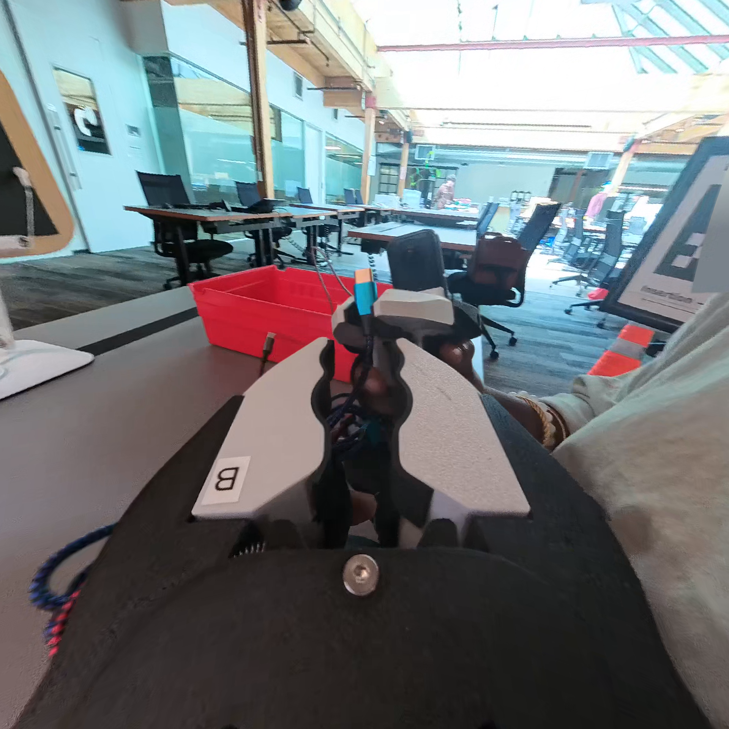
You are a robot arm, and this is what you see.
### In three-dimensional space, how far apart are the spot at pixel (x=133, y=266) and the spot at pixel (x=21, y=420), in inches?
around 170.8 in

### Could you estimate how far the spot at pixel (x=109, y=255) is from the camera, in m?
around 4.080 m

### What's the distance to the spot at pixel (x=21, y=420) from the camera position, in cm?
around 32.9 cm

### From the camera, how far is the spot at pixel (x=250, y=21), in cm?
around 356.8 cm

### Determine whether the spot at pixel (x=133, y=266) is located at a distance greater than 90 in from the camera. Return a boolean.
true

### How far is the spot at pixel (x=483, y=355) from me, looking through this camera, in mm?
around 2226 mm

